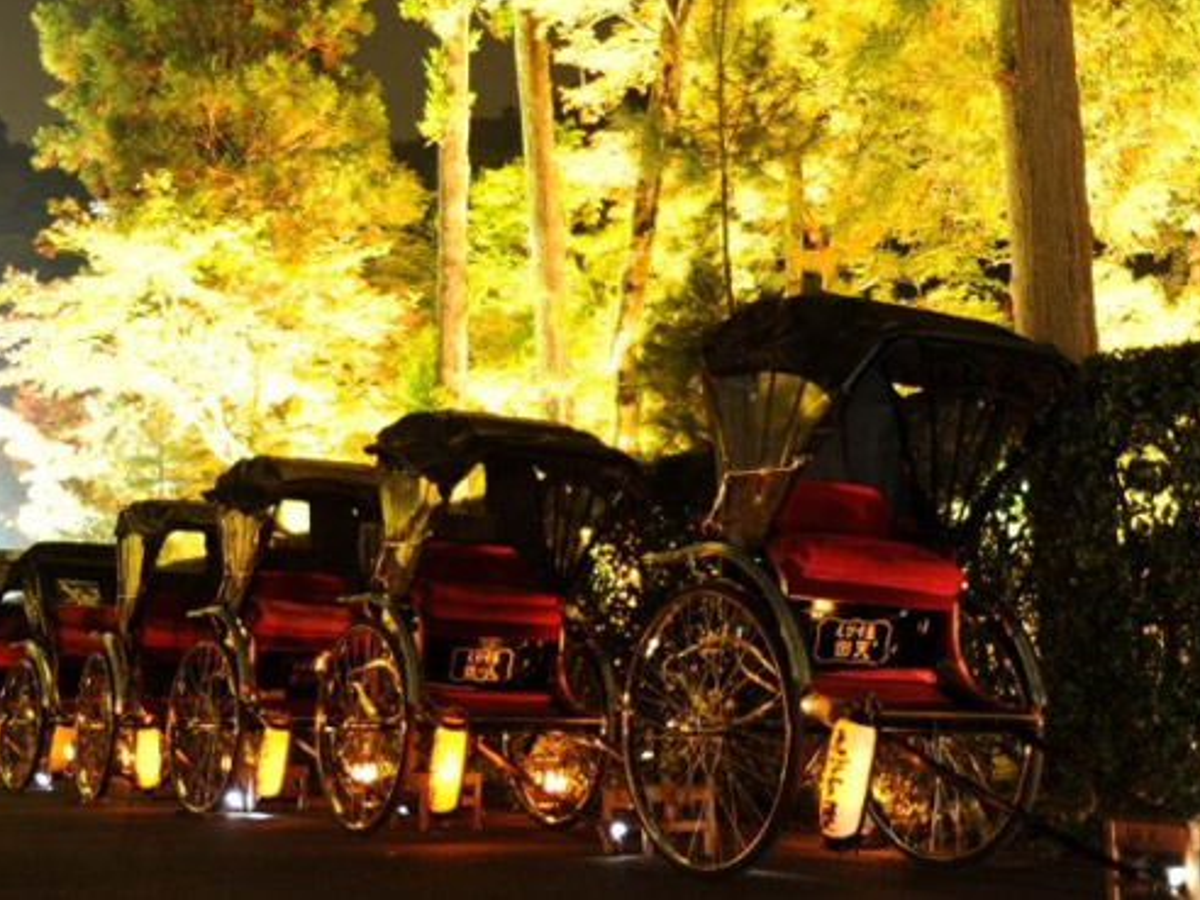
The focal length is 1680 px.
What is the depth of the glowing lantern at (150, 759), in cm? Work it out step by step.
Endpoints: (148, 727), (148, 790)
Actual size: about 41.3 cm
Size in the image = 790 - 727 = 63 px
Depth = focal length * actual size / size in the image = 1680 * 41.3 / 63 = 1101.3 cm
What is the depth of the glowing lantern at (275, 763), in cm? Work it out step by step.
Endpoints: (277, 728), (268, 799)
Actual size: about 39.5 cm
Size in the image = sqrt((277 - 268)^2 + (799 - 728)^2) = 72 px
Depth = focal length * actual size / size in the image = 1680 * 39.5 / 72 = 921.7 cm
